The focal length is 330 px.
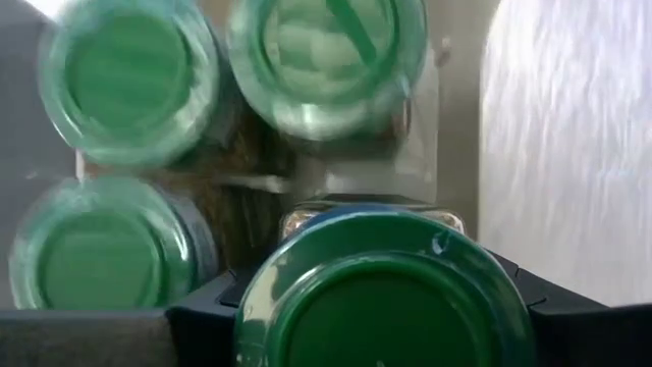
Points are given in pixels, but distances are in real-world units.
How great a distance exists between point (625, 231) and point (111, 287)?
211 mm

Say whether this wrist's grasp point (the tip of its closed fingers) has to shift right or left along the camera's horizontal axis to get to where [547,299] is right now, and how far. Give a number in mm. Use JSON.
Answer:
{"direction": "right", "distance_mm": 30}

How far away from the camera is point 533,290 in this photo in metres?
0.064

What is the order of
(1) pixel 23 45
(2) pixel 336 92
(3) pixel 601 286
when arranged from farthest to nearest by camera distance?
(1) pixel 23 45
(3) pixel 601 286
(2) pixel 336 92

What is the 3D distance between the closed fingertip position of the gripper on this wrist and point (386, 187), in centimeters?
6.8

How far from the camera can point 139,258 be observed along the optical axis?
0.070 m

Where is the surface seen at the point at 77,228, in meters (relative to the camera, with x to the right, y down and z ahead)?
(-0.054, 0.009, 0.071)

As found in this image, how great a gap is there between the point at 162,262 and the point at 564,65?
0.197 meters

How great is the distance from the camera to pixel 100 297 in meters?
0.071

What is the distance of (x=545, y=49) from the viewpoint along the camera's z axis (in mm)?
166

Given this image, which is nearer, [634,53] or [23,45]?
[634,53]

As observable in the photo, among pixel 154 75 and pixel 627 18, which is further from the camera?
pixel 627 18

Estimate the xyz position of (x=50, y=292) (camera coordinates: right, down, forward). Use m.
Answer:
(-0.061, 0.023, 0.072)

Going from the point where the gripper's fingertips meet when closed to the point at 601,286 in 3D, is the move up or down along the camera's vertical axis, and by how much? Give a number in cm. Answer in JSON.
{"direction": "down", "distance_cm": 3.0}

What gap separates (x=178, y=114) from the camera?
72 mm

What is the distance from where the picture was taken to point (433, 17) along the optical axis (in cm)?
17.2

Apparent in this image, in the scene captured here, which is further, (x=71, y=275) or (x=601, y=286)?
(x=601, y=286)

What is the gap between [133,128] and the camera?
0.072 m

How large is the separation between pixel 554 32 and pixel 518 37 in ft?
0.058

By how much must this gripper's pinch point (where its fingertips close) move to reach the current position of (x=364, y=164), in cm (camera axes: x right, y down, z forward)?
(0.8, -3.1, 6.3)

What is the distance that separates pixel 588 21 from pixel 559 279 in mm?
130

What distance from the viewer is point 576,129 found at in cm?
16.4

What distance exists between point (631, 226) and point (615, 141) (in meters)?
0.042

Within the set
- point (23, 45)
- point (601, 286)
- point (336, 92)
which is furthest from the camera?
point (23, 45)

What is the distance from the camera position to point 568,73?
16.5 centimetres

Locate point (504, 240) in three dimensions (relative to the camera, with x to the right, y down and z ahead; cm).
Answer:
(8.9, 2.7, 16.6)

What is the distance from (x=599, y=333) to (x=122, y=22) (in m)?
0.103
